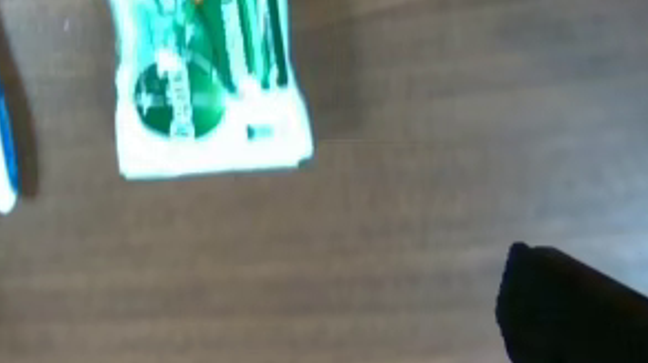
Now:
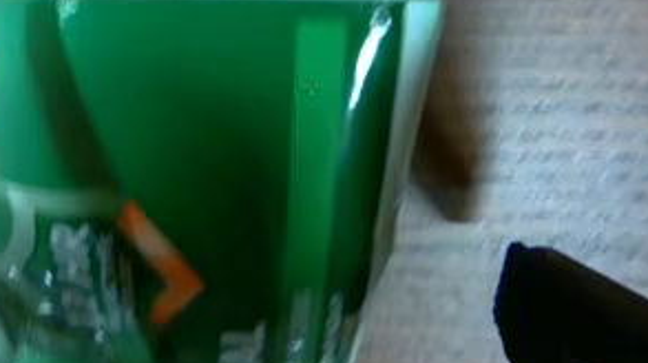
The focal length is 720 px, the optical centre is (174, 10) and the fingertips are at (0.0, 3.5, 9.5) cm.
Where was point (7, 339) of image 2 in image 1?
[144, 30]
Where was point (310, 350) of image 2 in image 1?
[255, 1]
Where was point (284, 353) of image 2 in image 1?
[245, 4]
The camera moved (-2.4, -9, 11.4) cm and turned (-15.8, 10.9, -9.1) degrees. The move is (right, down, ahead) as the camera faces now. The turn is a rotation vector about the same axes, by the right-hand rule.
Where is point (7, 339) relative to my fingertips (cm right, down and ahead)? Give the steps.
Same point in image 1: (144, 30)
Lens distortion: small
With the camera's turn undone = (144, 30) rotated by (15.8, -10.9, 9.1) degrees = (14, -191)
Shift in y = -191 - 339 = -530 px
Pixels from centre = -191 - 10 = -201 px
Depth = (focal length × move down - pixels from centre × move ahead) / shift = (720 × (-9) - (-201) × 11.4) / (-530) = (-6480 - (-2291.4)) / (-530) = -4188.6 / (-530) = 7.9 cm
Right of the camera = (x - centre x) × depth / focal length = (7 - 174) × 7.9 / 720 = -1.8 cm
Down from the camera = (y - centre y) × depth / focal length = (339 - 10) × 7.9 / 720 = 3.6 cm
Offset = (right, down, depth) - fingertips = (-1.8, 3.6, 7.9) - (0.0, 3.5, 9.5) = (-1.8, 0.1, -1.6) cm
If I closed now, would that point be between the fingertips? yes
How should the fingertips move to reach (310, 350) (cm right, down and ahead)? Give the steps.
Same point in image 1: (255, 1)
Lens distortion: small
With the camera's turn undone = (255, 1) rotated by (15.8, -10.9, 9.1) degrees = (135, -200)
Shift in y = -200 - 350 = -550 px
Pixels from centre = -200 - 10 = -210 px
Depth = (focal length × move down - pixels from centre × move ahead) / shift = (720 × (-9) - (-210) × 11.4) / (-550) = (-6480 - (-2394)) / (-550) = -4086 / (-550) = 7.4 cm
Right of the camera = (x - centre x) × depth / focal length = (310 - 174) × 7.4 / 720 = 1.4 cm
Down from the camera = (y - centre y) × depth / focal length = (350 - 10) × 7.4 / 720 = 3.5 cm
Offset = (right, down, depth) - fingertips = (1.4, 3.5, 7.4) - (0.0, 3.5, 9.5) = (1.4, 0.0, -2.1) cm
If I closed now, would that point be between the fingertips? yes
